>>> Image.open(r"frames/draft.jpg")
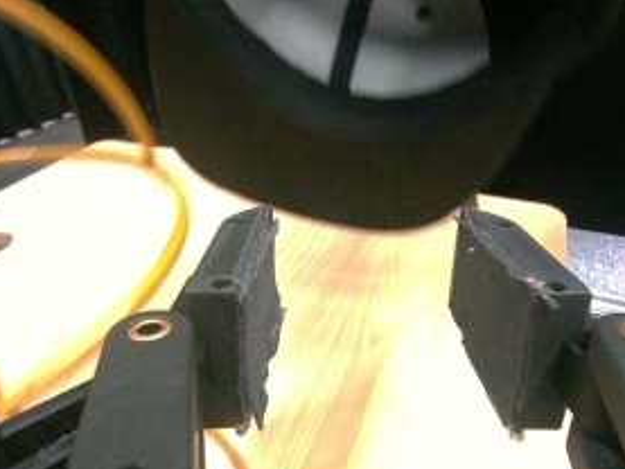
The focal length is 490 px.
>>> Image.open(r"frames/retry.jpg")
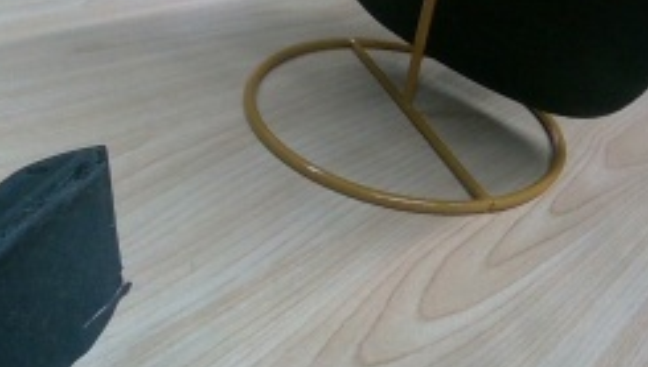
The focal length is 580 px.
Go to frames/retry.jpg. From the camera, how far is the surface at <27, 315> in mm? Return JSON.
{"estimate_mm": 67}
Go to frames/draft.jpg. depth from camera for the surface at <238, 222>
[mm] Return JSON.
{"estimate_mm": 102}
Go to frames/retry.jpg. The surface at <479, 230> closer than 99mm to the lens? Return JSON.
{"estimate": false}
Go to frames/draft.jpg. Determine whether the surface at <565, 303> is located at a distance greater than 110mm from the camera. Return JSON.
{"estimate": false}
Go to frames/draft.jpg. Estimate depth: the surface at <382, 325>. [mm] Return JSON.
{"estimate_mm": 361}
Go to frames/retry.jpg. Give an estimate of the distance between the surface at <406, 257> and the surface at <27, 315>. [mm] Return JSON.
{"estimate_mm": 154}
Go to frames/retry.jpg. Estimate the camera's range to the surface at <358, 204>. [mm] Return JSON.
{"estimate_mm": 228}
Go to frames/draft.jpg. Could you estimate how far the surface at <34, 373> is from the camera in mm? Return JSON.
{"estimate_mm": 335}
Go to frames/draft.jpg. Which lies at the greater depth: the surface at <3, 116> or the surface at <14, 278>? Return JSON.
{"estimate": "surface at <3, 116>"}
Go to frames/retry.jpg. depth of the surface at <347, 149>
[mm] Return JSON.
{"estimate_mm": 258}
